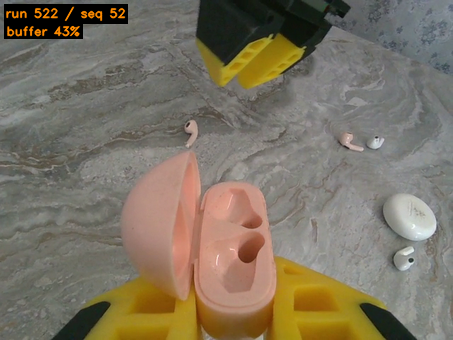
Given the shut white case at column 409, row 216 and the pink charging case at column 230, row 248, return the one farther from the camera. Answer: Farther: the shut white case
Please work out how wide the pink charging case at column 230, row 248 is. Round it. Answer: I'd estimate 4 centimetres.
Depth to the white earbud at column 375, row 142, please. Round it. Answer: Around 34 centimetres.
